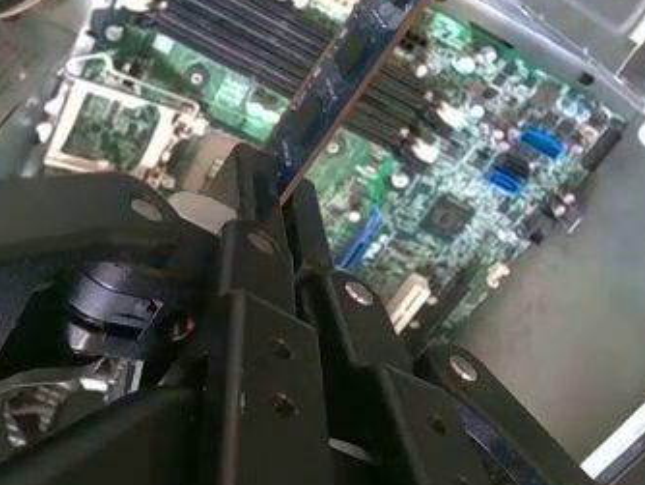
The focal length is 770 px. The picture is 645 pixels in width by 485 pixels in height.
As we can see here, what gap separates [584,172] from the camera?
1.296ft

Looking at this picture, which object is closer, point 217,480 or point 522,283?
point 217,480

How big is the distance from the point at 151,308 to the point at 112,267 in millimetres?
10

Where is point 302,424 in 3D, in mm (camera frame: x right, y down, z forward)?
(-2, 19, 82)

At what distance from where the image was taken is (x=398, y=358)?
113mm

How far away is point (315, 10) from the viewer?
13.43 inches

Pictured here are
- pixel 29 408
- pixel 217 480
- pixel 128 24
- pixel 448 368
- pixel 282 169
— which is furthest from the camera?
pixel 128 24

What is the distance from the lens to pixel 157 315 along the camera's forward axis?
0.112 meters

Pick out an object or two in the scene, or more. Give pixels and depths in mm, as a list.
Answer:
- ram [377, 47]: 142 mm
- motherboard [474, 192]: 397 mm

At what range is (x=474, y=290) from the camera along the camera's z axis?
42.8cm

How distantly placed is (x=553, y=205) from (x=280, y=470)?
34.6 centimetres

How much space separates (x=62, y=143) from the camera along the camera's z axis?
1.135 ft

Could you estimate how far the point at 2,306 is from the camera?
0.089 metres

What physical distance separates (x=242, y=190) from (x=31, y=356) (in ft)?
0.194

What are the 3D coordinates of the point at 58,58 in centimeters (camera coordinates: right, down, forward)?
(-11.5, -8.0, 32.2)

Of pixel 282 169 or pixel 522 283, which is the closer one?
pixel 282 169

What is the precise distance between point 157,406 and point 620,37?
204 millimetres

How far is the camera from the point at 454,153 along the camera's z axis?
38.6 cm
